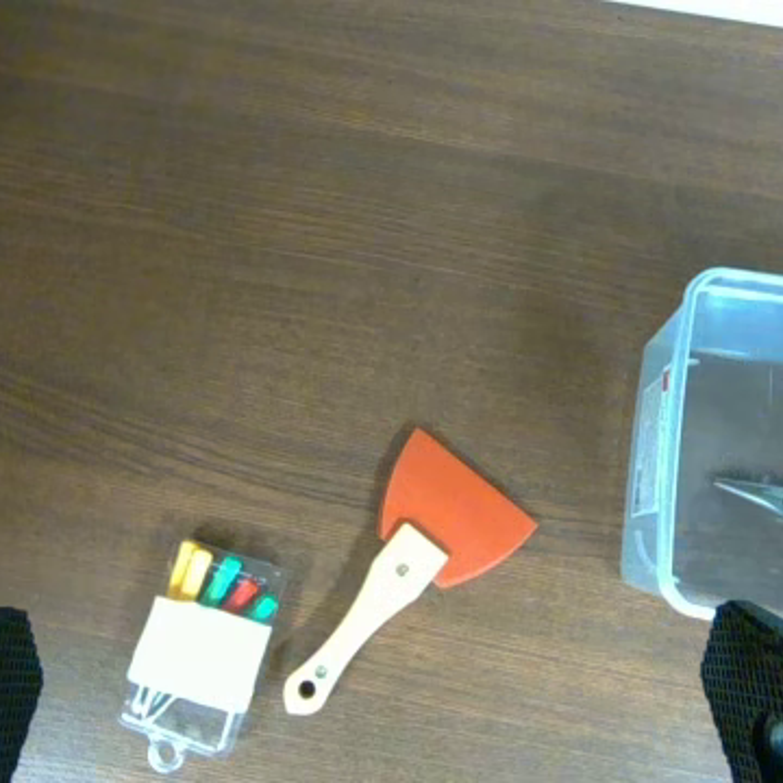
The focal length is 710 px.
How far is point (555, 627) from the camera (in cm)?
43.2
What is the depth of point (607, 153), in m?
0.511
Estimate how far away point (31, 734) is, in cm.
42.1
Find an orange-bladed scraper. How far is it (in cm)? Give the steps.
Location: (453, 525)
Edge pixels: (287, 709), (478, 475)
Span in the image = sqrt((478 - 287)^2 + (709 - 475)^2) = 302 px
True span ≈ 18.0 cm
Depth = focal length * true span / span in the image = 710 * 18.0 / 302 = 42.3 cm
